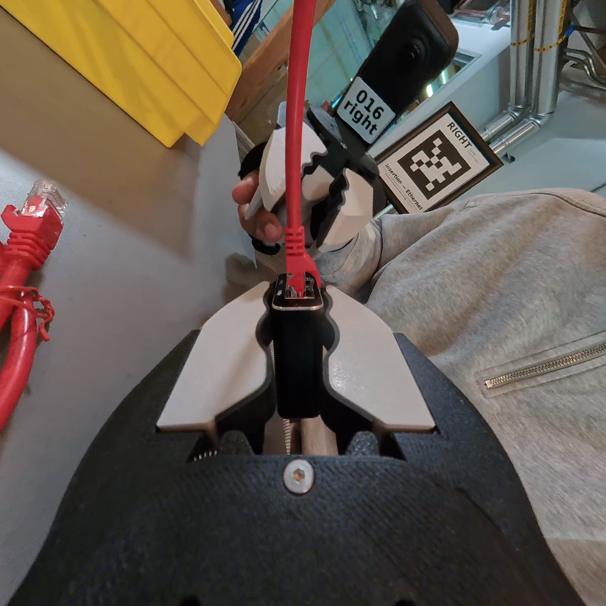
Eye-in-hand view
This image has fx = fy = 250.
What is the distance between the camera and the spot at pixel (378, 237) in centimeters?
Somewhere near 40.2 cm.

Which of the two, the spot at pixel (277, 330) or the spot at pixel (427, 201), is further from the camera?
The spot at pixel (427, 201), it's more distant.

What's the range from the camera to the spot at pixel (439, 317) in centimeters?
Estimated at 28.2 cm.

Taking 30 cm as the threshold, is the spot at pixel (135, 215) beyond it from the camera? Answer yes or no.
no

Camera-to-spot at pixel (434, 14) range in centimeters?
Looks like 15.0 cm.

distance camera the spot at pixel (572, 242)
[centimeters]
It's about 24.7 cm away.

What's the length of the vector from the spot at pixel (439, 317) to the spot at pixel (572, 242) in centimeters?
~13.8 cm

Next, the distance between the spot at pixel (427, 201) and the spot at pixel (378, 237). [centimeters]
Just about 47.5 cm.

